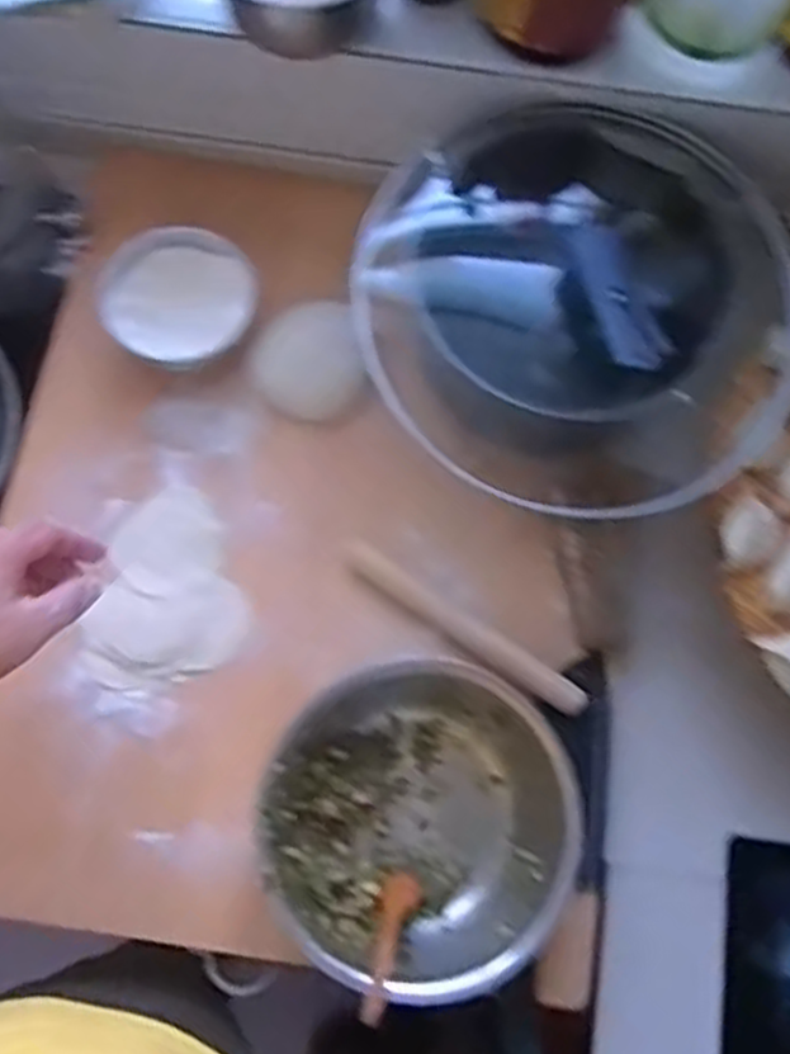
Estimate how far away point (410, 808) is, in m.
0.647
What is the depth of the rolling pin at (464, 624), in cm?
76.0
